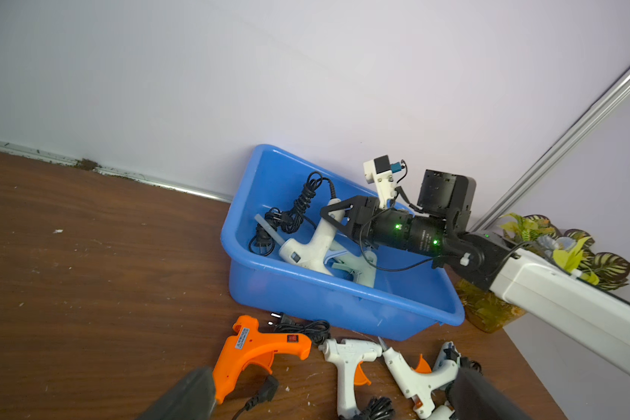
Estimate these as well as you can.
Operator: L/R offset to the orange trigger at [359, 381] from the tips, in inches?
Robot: right: 1.8 in
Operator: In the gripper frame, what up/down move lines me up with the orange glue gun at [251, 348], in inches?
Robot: down: 7.2 in
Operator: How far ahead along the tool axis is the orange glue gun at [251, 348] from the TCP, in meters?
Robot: 0.161 m
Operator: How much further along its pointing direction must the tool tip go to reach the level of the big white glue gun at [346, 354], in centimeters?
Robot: 20.0 cm
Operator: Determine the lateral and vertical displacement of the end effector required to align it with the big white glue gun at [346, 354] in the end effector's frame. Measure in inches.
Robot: right: 1.1 in; down: 9.6 in
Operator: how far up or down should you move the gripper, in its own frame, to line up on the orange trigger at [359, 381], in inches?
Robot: down: 10.6 in
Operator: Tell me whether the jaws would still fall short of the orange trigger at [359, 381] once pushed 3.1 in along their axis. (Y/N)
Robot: Y
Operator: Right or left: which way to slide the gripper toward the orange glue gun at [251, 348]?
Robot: left
